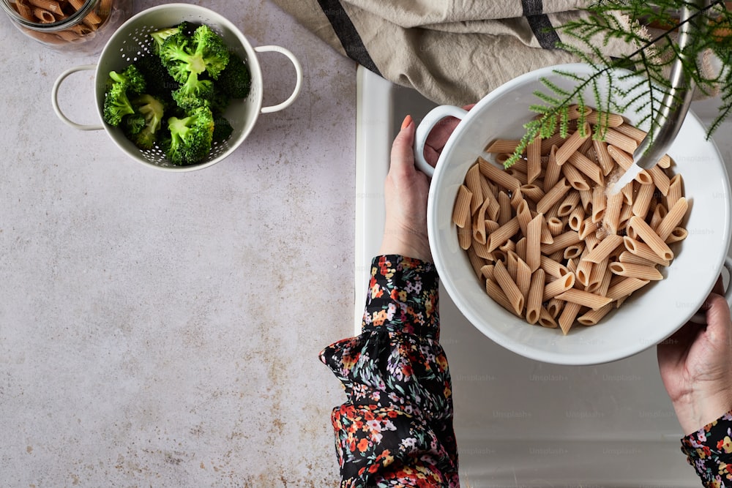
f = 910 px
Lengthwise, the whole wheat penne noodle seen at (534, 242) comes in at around 6 cm.
